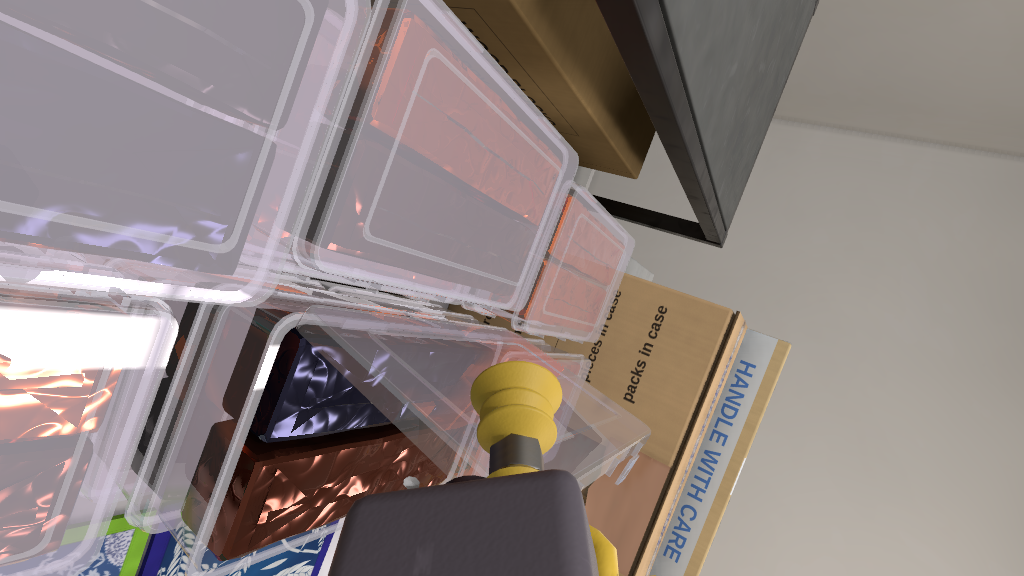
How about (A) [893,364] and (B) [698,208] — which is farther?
(A) [893,364]

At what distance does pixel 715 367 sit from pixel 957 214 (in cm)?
199.0

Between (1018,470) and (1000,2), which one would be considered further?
(1018,470)

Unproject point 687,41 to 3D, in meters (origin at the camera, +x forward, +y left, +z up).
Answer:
(0.329, -0.119, 0.167)

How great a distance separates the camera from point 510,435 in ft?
0.37

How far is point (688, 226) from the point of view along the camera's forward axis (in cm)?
80.1

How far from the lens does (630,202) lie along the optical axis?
7.668 feet

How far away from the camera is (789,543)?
1.88m

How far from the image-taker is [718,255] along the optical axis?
212.8cm

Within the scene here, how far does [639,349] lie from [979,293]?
1.97 m

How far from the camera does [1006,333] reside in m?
1.68

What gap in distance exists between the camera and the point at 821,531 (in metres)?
1.84

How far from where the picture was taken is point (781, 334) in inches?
77.99

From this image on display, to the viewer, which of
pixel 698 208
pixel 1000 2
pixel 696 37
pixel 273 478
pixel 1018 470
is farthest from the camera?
pixel 1018 470

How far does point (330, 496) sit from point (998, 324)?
230.4 centimetres

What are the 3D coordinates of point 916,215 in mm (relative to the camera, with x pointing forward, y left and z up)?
(1829, -1520, 272)

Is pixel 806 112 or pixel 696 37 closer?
pixel 696 37

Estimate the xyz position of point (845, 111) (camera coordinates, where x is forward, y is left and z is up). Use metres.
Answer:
(1.842, -1.262, 0.668)

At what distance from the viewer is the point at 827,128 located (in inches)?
78.71

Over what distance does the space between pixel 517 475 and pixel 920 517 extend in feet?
7.64

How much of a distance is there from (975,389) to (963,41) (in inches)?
45.57

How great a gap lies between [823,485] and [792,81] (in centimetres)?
151.7

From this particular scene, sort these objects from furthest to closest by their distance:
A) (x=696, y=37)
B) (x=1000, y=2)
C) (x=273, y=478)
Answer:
(x=1000, y=2)
(x=696, y=37)
(x=273, y=478)
